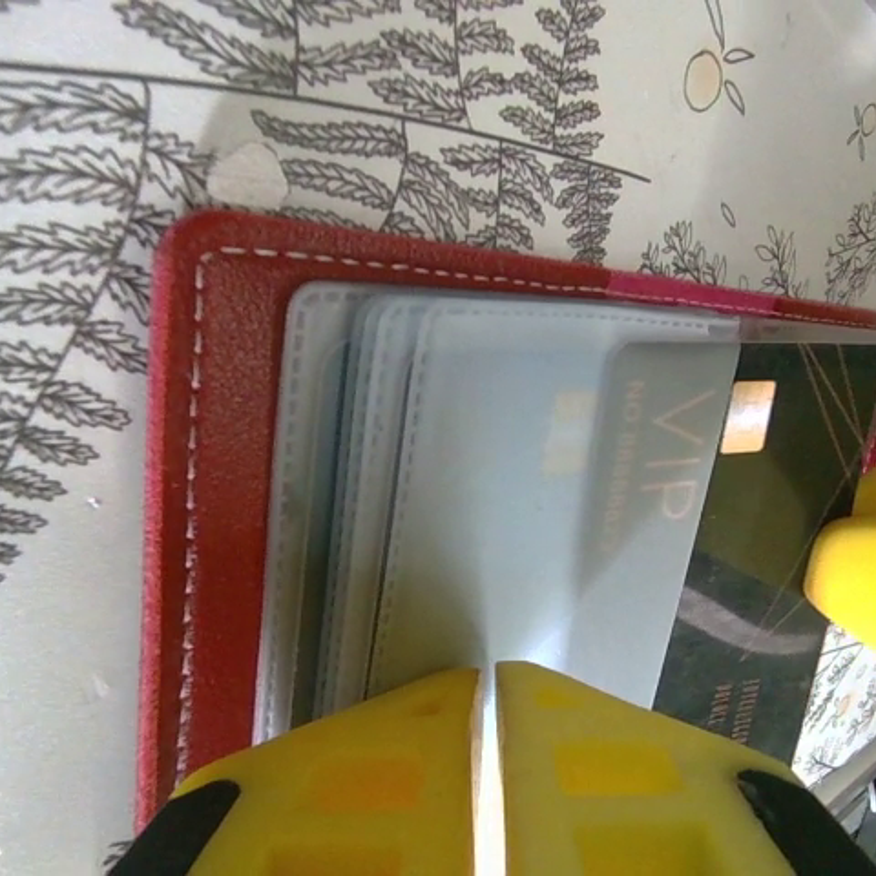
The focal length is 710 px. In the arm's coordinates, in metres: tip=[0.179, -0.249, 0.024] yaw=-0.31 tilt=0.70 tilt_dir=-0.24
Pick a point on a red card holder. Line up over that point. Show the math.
Red card holder: at (230, 269)
Going straight down, the gripper lands at: (430, 652)
Offset right in the image ≈ -0.022 m
Offset up in the image ≈ 0.057 m
Image right, in the arm's axes = (cos(yaw), sin(yaw)) = (cos(-0.31), sin(-0.31)) = (0.952, -0.305)
Image up, in the arm's axes = (-sin(yaw), cos(yaw)) = (0.305, 0.952)
Move = offset right × image right + offset up × image up = -0.022 × (0.952, -0.305) + 0.057 × (0.305, 0.952) = (-0.004, 0.061) m
Target = tip + move = (0.179, -0.249) + (-0.004, 0.061) = (0.175, -0.188) m
Length of the move = √((-0.004)² + 0.061²) = 0.061 m
Lined up to begin with (within 0.02 m)? 0.061 ≥ 0.02, so no
